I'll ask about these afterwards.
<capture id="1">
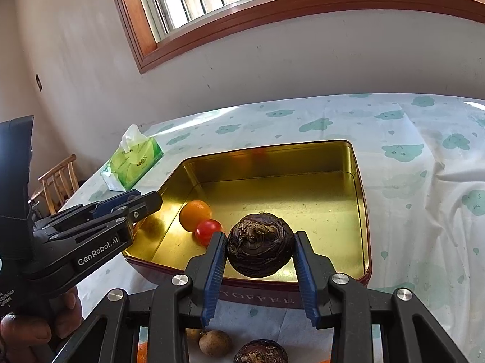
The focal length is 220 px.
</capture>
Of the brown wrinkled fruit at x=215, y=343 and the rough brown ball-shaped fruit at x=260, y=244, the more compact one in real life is the brown wrinkled fruit.
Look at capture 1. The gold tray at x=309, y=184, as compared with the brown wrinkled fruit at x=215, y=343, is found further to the right in the image.
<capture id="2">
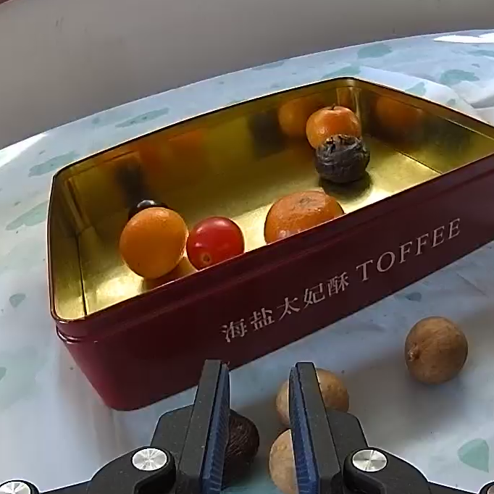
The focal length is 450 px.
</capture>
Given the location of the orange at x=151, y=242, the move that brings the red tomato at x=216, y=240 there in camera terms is 3 cm to the left, 0 cm down and 1 cm forward.
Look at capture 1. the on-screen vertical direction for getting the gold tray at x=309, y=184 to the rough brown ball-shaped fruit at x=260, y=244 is down
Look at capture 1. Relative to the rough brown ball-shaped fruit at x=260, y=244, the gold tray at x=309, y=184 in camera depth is farther.
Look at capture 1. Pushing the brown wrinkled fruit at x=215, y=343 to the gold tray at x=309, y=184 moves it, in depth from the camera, farther
